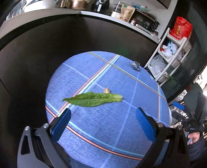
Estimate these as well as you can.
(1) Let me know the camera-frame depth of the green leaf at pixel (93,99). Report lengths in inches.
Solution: 9.3 inches
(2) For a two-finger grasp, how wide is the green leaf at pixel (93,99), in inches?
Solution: 1.8 inches
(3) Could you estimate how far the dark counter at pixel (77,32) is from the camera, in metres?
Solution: 0.849 metres
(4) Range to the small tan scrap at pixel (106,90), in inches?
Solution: 10.3 inches
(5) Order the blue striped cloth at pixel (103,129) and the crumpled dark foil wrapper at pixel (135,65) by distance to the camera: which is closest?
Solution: the blue striped cloth
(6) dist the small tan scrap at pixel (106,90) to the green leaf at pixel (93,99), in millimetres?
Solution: 54 millimetres
